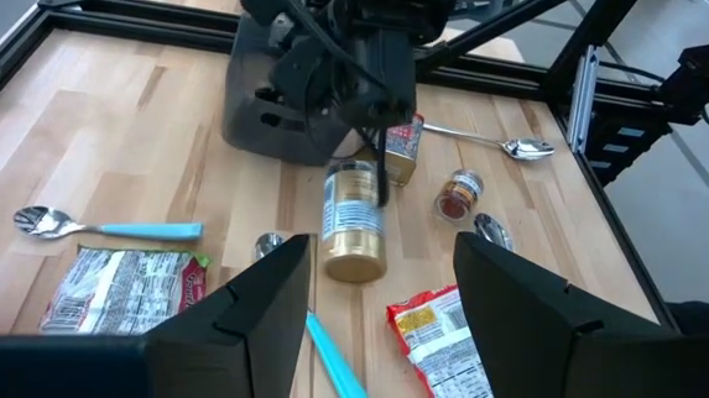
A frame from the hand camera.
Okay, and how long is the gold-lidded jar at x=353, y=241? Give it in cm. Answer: 11.5
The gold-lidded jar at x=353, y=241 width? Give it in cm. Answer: 5.3
